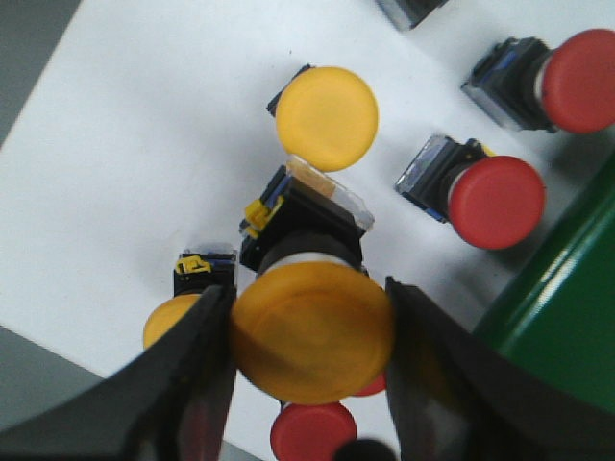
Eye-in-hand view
the depth at the small red button at (x=312, y=432)?
[A] 0.64 metres
[B] 0.20 metres
[C] 1.13 metres
[D] 0.36 metres
B
Given 0.5 metres, is the point at (x=493, y=275) nearer the camera than that?
[A] No
[B] Yes
B
From the camera, how far is the yellow button at (x=310, y=331)?
[A] 0.21 metres
[B] 0.11 metres
[C] 0.05 metres
B
Tell me by how much the white table at (x=125, y=172) is farther from the camera than the point at (x=368, y=342).
[A] 0.20 metres
[B] 0.14 metres
B
